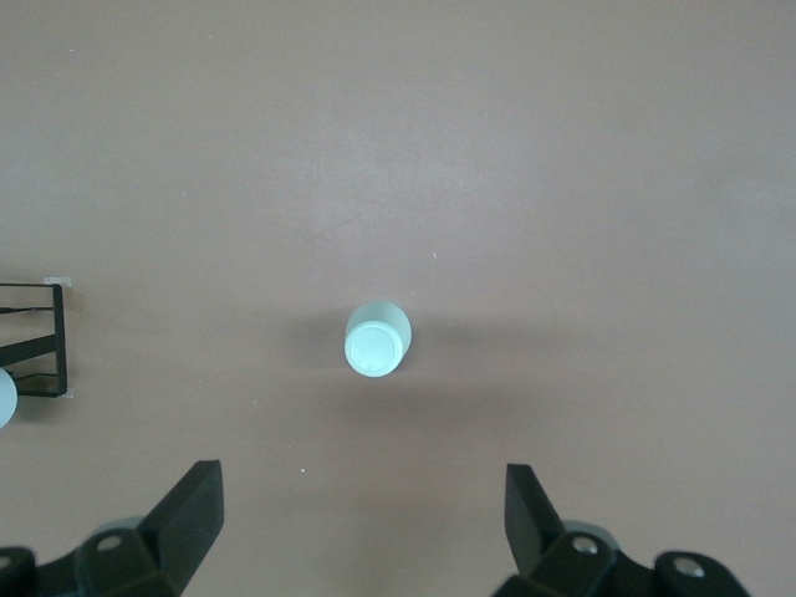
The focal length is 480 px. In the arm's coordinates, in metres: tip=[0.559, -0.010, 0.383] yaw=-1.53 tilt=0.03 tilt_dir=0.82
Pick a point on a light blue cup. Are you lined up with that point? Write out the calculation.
Light blue cup: at (379, 328)
Going straight down, the gripper lands at: (394, 332)
Offset right in the image ~ -0.014 m
Offset up in the image ~ 0.005 m
Image right, in the arm's axes = (cos(yaw), sin(yaw)) = (cos(-1.53), sin(-1.53)) = (0.041, -0.999)
Image up, in the arm's axes = (-sin(yaw), cos(yaw)) = (0.999, 0.041)
Move = offset right * image right + offset up * image up = -0.014 * (0.041, -0.999) + 0.005 * (0.999, 0.041) = (0.004, 0.014) m
Goal = tip + move = (0.559, -0.010) + (0.004, 0.014) = (0.563, 0.004) m
Length of the move = sqrt(0.004**2 + 0.014**2) = 0.015 m
Lined up (within 0.02 m)? 0.015 < 0.02, so yes
